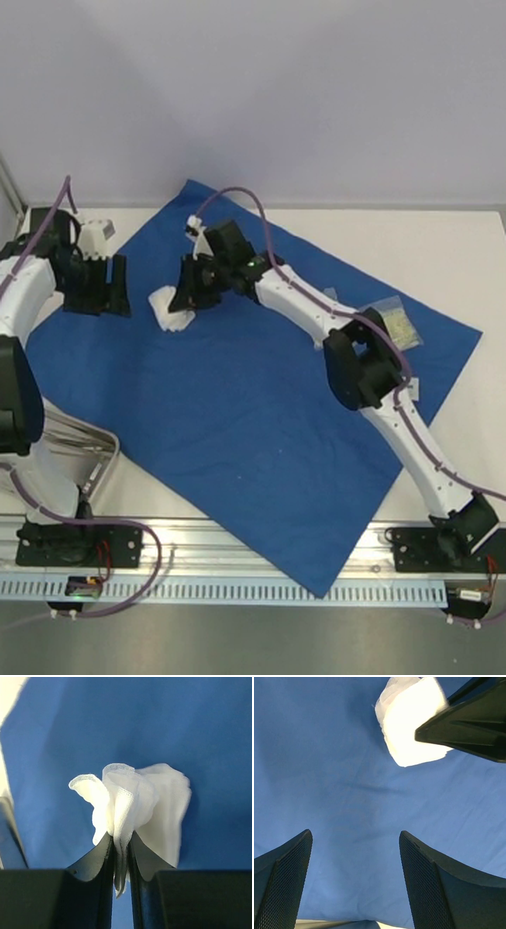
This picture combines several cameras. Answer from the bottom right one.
is the gauze at column 411, row 724 left of the jaws No
From the tips of the fingers, how far forward along the approach axis is the gauze at column 411, row 724? 9.9 centimeters
